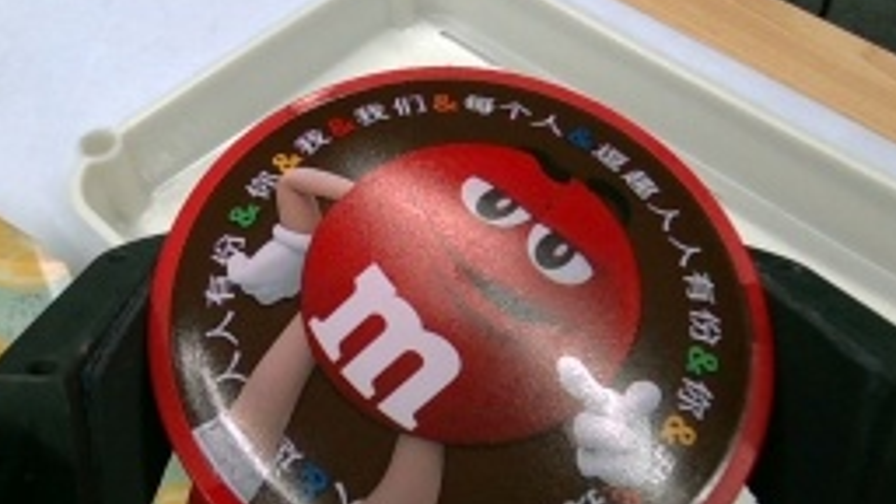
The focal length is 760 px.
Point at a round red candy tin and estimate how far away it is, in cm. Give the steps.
Location: (460, 341)
Edges: (152, 357), (768, 357)
Size in the image = 768 − 152 = 616 px
Actual size ≈ 6.7 cm
Distance from the camera = focal length × actual size / size in the image = 760 × 6.7 / 616 = 8.3 cm
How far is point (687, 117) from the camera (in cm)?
30.3
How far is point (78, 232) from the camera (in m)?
0.306
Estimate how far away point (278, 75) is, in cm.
33.0
